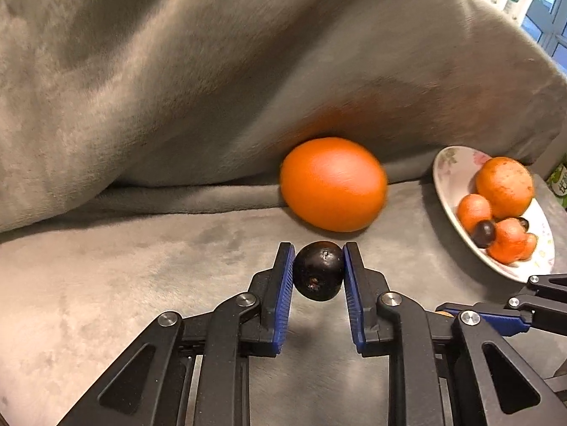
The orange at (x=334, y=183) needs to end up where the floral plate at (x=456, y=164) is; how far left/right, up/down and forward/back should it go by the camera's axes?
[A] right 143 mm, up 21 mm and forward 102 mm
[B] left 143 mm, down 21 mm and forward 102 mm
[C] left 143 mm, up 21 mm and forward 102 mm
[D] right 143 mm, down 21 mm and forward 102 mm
[A]
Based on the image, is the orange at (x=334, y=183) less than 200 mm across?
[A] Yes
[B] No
[A]
